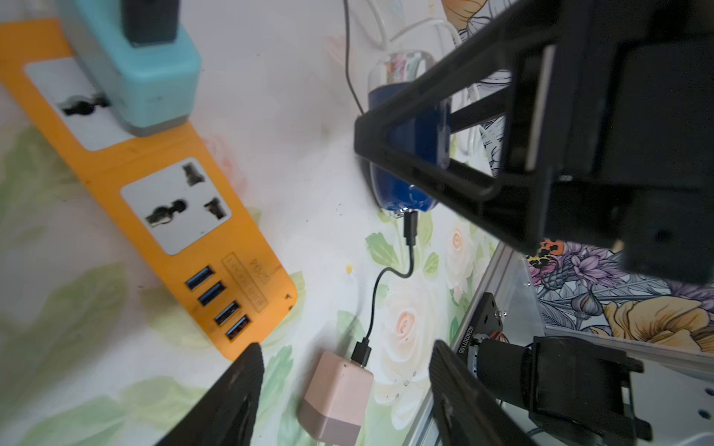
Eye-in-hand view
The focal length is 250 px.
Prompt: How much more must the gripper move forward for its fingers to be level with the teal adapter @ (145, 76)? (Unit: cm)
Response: around 2.6 centimetres

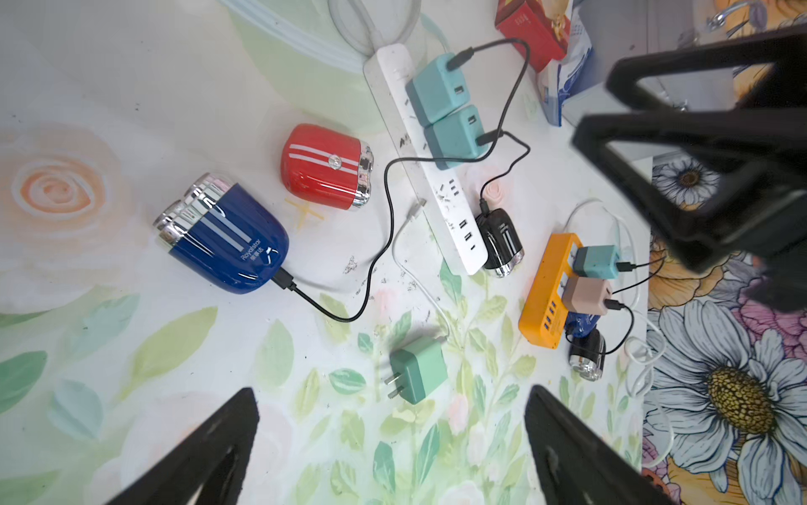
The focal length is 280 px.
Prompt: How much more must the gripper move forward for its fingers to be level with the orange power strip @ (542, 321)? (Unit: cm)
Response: around 21.8 centimetres

